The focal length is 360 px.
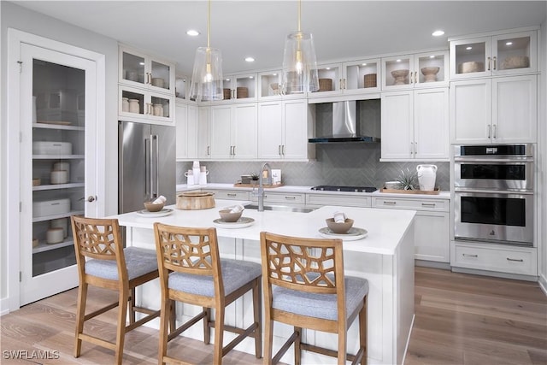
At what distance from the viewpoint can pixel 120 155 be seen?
164 inches

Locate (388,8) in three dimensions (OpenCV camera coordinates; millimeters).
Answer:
(1055, -1601, 3281)

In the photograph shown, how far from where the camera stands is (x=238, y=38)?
4.14 m

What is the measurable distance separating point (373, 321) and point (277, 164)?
3.99 metres

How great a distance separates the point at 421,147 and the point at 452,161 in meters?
0.52

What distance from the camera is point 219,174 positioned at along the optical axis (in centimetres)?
638

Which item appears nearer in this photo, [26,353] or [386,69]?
[26,353]

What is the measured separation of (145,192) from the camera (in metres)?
4.46

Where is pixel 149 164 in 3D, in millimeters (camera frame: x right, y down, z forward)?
(-1566, -226, 4500)

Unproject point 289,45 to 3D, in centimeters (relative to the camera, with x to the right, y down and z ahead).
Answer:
(10, -87, 227)

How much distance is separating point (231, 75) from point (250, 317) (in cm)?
427

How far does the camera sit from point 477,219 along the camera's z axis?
402 cm

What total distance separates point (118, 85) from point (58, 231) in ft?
5.74

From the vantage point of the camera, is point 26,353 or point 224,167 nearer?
point 26,353

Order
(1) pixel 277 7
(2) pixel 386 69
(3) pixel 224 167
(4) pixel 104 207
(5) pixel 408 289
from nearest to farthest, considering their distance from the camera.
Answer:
(5) pixel 408 289 → (1) pixel 277 7 → (4) pixel 104 207 → (2) pixel 386 69 → (3) pixel 224 167

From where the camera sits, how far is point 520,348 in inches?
98.9

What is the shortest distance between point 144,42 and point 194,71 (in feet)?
7.07

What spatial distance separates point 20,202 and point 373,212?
10.2ft

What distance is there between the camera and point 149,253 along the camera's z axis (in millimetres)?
2574

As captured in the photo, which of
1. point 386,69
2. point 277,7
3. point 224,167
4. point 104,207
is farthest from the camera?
point 224,167

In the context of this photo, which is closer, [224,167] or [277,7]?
[277,7]

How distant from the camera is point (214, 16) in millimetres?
3479

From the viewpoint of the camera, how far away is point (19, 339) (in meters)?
2.65
